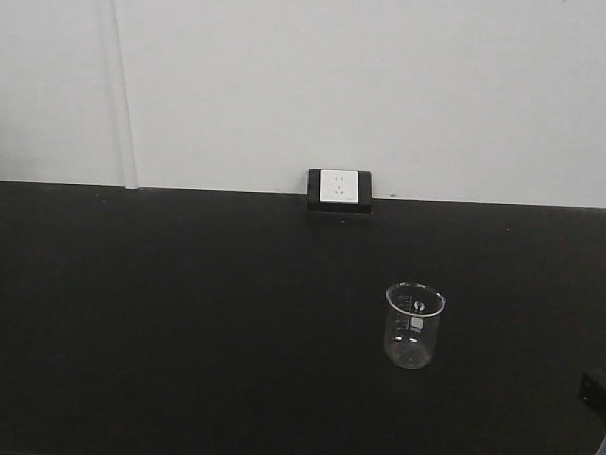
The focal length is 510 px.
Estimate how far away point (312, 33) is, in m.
1.080
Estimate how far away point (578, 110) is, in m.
1.092
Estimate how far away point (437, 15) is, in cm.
105.0
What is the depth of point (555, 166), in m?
1.150
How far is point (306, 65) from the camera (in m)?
1.106
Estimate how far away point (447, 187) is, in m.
1.196
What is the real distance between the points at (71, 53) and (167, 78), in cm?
22.4
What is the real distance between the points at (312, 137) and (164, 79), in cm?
35.8
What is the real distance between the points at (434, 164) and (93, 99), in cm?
80.3
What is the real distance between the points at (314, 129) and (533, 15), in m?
0.500
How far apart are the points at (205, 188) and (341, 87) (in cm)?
40.6
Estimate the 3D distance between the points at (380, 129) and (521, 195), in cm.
37.8
